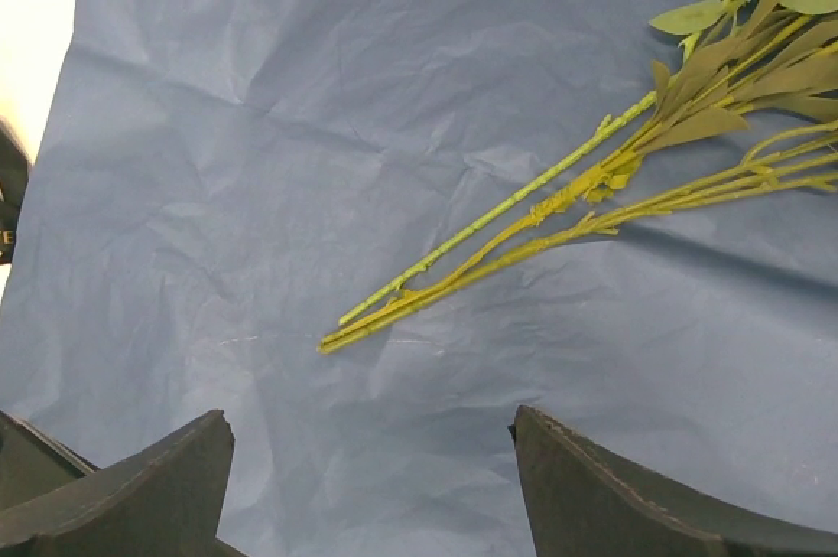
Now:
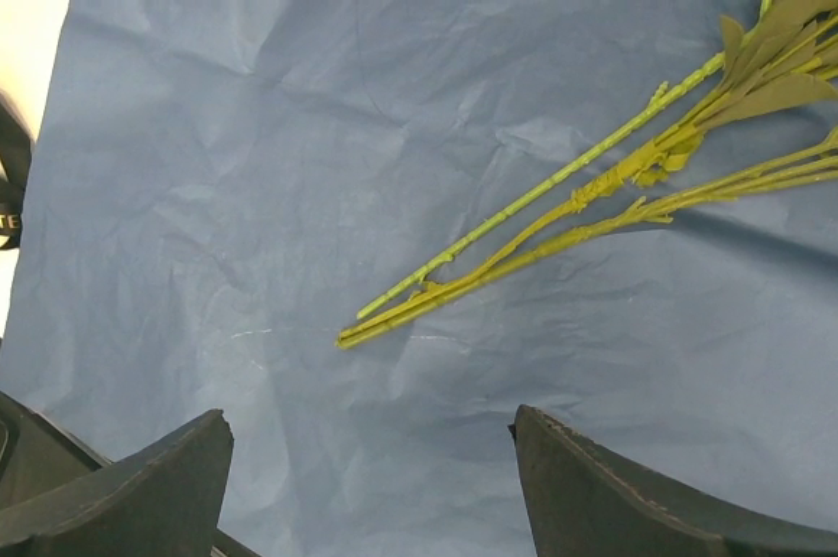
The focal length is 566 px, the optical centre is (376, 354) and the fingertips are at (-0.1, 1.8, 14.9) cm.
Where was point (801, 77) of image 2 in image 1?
[718, 111]
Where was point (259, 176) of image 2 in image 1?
[248, 195]
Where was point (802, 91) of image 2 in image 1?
[720, 123]
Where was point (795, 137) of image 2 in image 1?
[716, 161]
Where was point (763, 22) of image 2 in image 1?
[685, 66]
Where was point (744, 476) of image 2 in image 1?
[689, 460]
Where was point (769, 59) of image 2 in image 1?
[691, 96]
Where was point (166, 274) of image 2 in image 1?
[157, 286]
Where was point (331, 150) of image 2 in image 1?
[315, 173]
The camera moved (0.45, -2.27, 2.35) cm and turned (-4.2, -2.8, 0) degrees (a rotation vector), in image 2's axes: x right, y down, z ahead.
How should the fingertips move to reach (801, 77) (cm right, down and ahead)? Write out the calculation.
Match in image 1: (718, 111)
Lens distortion: small
Corrected for the turn = (718, 111) rotated by (4.2, 2.8, 0) degrees = (770, 51)
Parallax in x = 770 − 801 = -31 px
Pixels from centre = 770 − 376 = 394 px
Depth = (focal length × move right − pixels from centre × move ahead) / parallax = (566 × 0.45 − 394 × 2.35) / (-31) = (254.7 − 925.9) / (-31) = -671.2 / (-31) = 21.7 cm
Right of the camera ≈ 16.5 cm
Down from the camera ≈ -10.7 cm
From the fingertips = (right, down, depth) − fingertips = (16.5, -10.7, 21.7) − (-0.1, 1.8, 14.9) = (16.6, -12.5, 6.8) cm
Between the fingers? no
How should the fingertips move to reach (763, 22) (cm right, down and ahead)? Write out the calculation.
Match in image 1: (685, 66)
Lens distortion: small
Corrected for the turn = (685, 66) rotated by (4.2, 2.8, 0) degrees = (736, 2)
Parallax in x = 736 − 763 = -27 px
Pixels from centre = 736 − 376 = 360 px
Depth = (focal length × move right − pixels from centre × move ahead) / parallax = (566 × 0.45 − 360 × 2.35) / (-27) = (254.7 − 846) / (-27) = -591.3 / (-27) = 21.9 cm
Right of the camera ≈ 15.2 cm
Down from the camera ≈ -13.0 cm
From the fingertips = (right, down, depth) − fingertips = (15.2, -13.0, 21.9) − (-0.1, 1.8, 14.9) = (15.3, -14.8, 7.0) cm
Between the fingers? no
